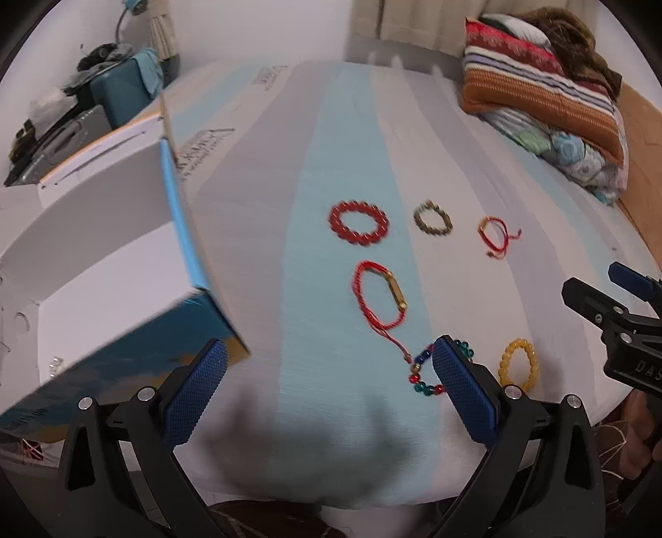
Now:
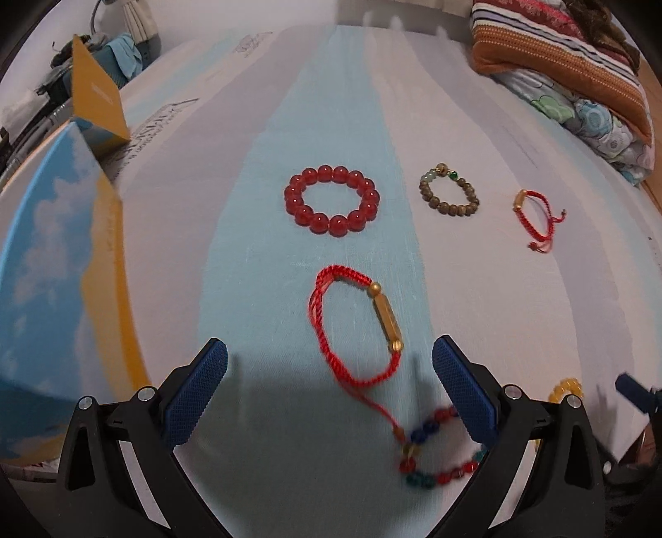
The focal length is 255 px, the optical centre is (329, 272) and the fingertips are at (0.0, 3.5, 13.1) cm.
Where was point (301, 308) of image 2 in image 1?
[347, 284]
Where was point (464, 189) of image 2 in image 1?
[443, 217]
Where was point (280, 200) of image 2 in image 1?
[326, 222]
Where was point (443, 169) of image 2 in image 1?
[429, 204]
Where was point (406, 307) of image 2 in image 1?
[407, 287]
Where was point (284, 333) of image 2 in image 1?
[338, 297]
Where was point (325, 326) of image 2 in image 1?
[362, 293]
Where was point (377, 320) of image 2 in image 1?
[391, 292]
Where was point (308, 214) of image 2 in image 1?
[345, 232]
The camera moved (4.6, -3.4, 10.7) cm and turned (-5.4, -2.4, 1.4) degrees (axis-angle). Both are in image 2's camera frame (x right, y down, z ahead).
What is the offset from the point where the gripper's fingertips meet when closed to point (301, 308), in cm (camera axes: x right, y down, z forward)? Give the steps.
Match in image 1: (347, 284)
Lens distortion: small
Corrected for the turn = (347, 284) rotated by (5.4, 2.4, -1.4) degrees = (358, 259)
Shift in x = 358 - 301 = 57 px
Pixels from centre = 358 - 329 = 29 px
Depth = (focal length × move right - pixels from centre × move ahead) / shift = (255 × 4.6 - 29 × 10.7) / 57 = (1173 - 310.3) / 57 = 862.7 / 57 = 15.1 cm
Right of the camera = (x - centre x) × depth / focal length = (301 - 329) × 15.1 / 255 = -1.7 cm
Down from the camera = (y - centre y) × depth / focal length = (308 - 272) × 15.1 / 255 = 2.1 cm
From the fingertips = (right, down, depth) - fingertips = (-1.7, 2.1, 15.1) - (0.0, 3.5, 13.1) = (-1.7, -1.4, 2.0) cm
Between the fingers? no
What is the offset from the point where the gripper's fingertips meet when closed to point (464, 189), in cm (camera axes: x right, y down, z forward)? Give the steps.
Match in image 1: (443, 217)
Lens distortion: too large to triangulate
Depth by eye ≈ 20.2 cm
Right of the camera ≈ 12.5 cm
Down from the camera ≈ -7.7 cm
From the fingertips = (right, down, depth) - fingertips = (12.5, -7.7, 20.2) - (0.0, 3.5, 13.1) = (12.5, -11.2, 7.1) cm
Between the fingers? no
